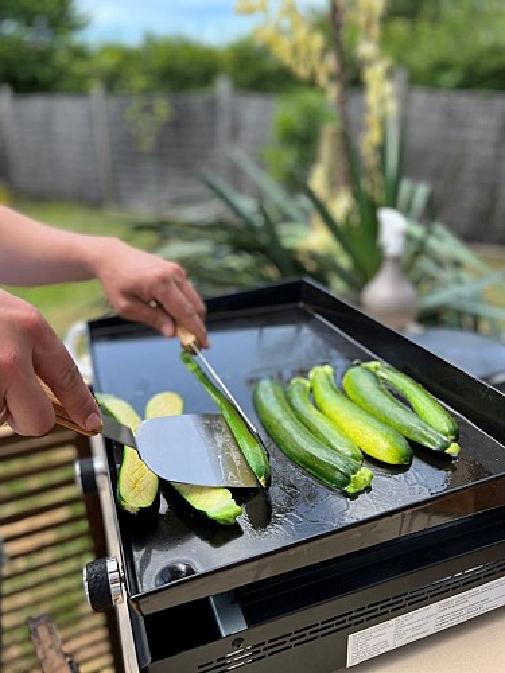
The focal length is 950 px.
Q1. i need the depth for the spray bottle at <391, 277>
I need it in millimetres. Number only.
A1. 1742

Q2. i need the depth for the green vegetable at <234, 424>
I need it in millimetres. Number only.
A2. 1057

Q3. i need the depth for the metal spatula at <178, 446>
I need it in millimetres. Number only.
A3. 1015

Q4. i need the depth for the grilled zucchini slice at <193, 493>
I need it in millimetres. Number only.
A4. 977

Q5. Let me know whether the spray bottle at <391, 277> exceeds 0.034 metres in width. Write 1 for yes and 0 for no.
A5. 1

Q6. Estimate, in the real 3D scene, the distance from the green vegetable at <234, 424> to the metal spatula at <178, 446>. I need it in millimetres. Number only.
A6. 75

